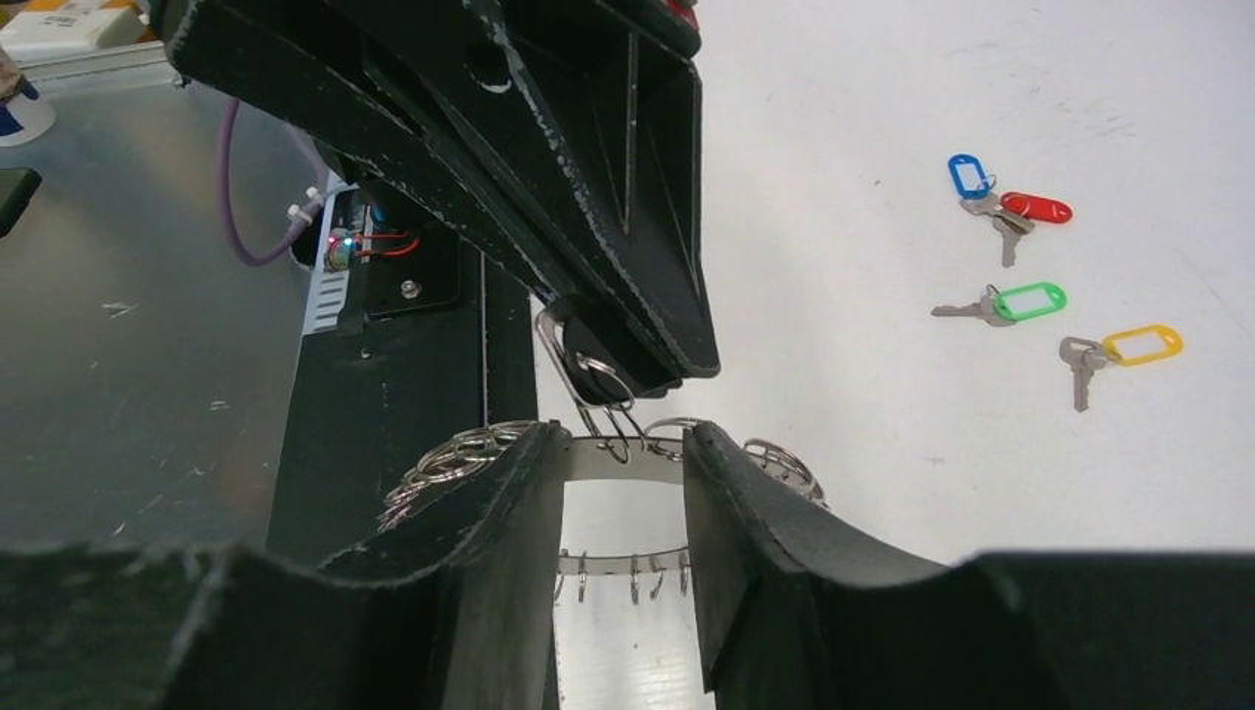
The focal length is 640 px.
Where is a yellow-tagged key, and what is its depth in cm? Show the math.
Location: (1138, 346)
Opposite edges: (1108, 353), (1180, 336)
Size in pixels = sqrt((1180 - 1108)^2 + (353 - 336)^2) = 74 px
Real size ≈ 4.8 cm
Distance from the camera = focal length * real size / size in pixels = 640 * 4.8 / 74 = 41.5 cm
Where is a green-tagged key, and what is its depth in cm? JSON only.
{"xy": [1039, 299], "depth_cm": 42.2}
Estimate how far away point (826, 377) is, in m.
0.41
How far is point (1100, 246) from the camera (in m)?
0.45
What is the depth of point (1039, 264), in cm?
44.1
